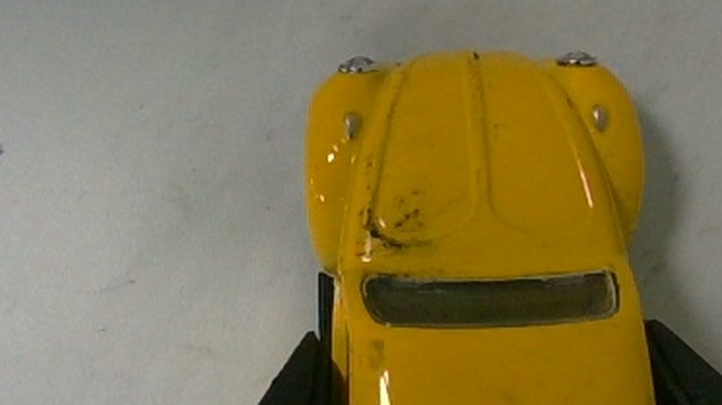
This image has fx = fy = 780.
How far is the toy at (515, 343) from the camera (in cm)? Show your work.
True size ≈ 3.5 cm
Opposite edges: (333, 351), (643, 339)
Apparent size = √((643 - 333)² + (351 - 339)²) = 310 px
Depth = focal length × true size / apparent size = 780 × 3.5 / 310 = 8.8 cm
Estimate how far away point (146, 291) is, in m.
0.114
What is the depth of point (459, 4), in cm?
12.9
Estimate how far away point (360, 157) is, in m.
0.096
